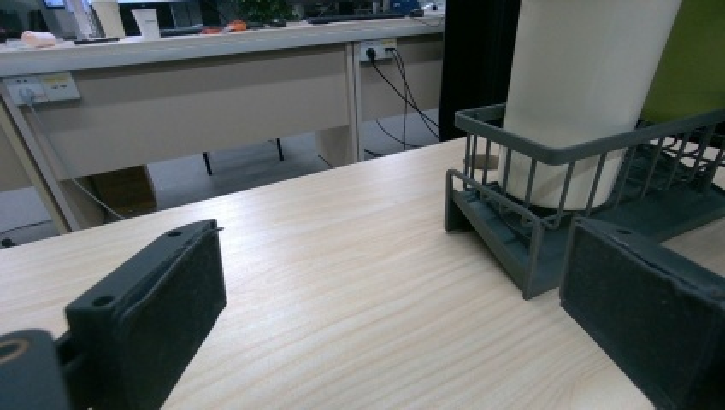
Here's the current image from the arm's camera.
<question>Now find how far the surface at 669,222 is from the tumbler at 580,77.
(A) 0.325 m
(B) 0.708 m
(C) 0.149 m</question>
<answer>C</answer>
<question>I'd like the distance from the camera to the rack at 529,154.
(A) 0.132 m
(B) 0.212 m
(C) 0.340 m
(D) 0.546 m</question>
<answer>B</answer>
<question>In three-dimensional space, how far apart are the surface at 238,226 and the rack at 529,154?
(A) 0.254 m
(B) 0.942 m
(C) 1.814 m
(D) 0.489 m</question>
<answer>A</answer>
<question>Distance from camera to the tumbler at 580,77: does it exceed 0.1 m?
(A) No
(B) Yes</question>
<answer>B</answer>
